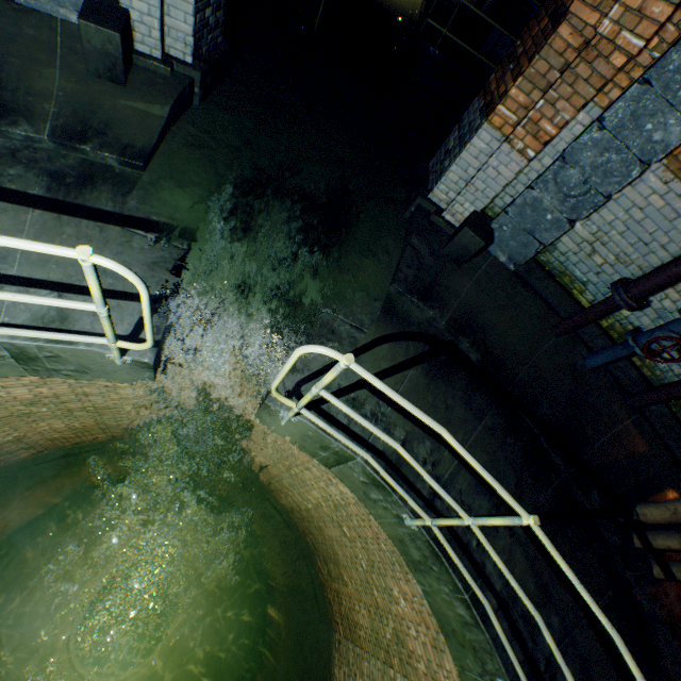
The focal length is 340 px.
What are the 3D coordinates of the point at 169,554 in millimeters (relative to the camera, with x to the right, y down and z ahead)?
(-5509, 6917, 10984)

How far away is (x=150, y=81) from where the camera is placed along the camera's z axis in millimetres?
3646

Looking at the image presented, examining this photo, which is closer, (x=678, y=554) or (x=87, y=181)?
(x=87, y=181)

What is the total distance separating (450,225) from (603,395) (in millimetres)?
2950

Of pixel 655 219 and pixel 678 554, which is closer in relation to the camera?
pixel 655 219

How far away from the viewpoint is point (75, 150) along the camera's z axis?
10.5 feet

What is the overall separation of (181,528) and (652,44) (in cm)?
1440

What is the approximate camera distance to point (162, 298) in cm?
303

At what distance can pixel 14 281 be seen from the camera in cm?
255

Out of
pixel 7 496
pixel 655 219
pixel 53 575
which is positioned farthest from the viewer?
pixel 53 575

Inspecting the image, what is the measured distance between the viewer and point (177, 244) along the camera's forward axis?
3330 mm

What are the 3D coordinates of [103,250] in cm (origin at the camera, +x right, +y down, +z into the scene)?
(-204, -78, 294)

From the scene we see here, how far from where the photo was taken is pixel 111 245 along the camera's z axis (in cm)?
298

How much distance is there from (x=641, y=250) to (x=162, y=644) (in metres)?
14.3

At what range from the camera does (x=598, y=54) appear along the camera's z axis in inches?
118

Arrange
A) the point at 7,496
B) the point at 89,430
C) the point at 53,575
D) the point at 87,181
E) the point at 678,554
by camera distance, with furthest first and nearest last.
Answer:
the point at 53,575
the point at 7,496
the point at 89,430
the point at 678,554
the point at 87,181

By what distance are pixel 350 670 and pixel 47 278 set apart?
23.9 ft

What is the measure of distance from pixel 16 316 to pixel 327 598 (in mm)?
7187

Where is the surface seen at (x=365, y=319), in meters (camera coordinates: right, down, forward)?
(0.28, -0.23, 3.80)

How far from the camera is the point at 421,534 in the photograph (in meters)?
3.01

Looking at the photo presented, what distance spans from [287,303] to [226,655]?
477 inches

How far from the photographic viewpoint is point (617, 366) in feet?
14.3
